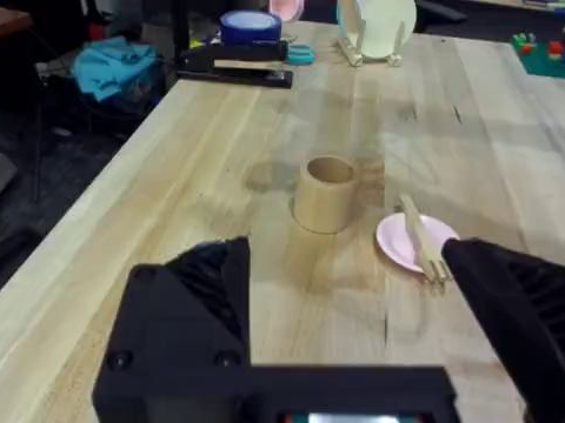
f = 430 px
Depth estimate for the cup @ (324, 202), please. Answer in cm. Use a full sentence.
The cup @ (324, 202) appears at a camera distance of 40.4cm.
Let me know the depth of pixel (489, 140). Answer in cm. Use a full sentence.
From the lens, pixel (489, 140) is about 58.7cm away.
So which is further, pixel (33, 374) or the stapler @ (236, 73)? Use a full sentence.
Comparing how far pixel (33, 374) and the stapler @ (236, 73) are from the camera, the farther is the stapler @ (236, 73).
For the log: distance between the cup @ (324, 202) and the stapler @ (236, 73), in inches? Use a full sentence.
A string stretched from the cup @ (324, 202) to the stapler @ (236, 73) would measure 13.7in.
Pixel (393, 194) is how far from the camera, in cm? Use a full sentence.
From the lens, pixel (393, 194) is about 48.4cm away.
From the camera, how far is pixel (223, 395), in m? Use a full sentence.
Relative to the camera, pixel (223, 395) sits at a depth of 0.090m.
